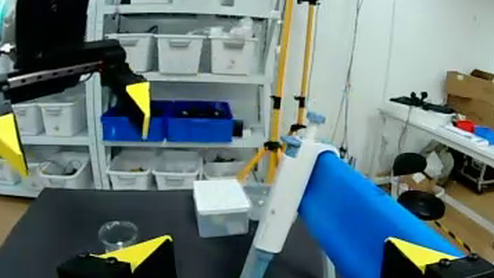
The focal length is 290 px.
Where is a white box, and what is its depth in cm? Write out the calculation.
Location: (221, 199)
Edge pixels: (195, 209), (251, 206)
Size in the image = sqrt((251 - 195)^2 + (209 - 206)^2) = 56 px
Real size: about 10.7 cm
Depth = focal length * real size / size in the image = 290 * 10.7 / 56 = 55.4 cm
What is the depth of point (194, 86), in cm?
223.8
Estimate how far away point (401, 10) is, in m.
2.550
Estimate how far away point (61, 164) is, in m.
1.683
